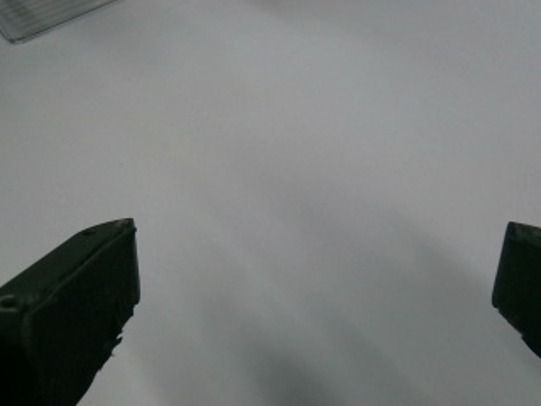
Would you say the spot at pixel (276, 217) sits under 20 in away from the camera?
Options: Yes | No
Yes
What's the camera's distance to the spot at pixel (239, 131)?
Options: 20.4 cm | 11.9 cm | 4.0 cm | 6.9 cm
20.4 cm
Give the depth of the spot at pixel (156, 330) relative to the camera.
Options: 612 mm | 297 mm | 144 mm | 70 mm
144 mm
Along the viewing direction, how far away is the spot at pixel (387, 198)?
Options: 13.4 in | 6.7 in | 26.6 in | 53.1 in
6.7 in
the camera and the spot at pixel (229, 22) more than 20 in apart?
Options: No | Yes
No
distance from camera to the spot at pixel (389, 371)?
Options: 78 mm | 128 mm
128 mm
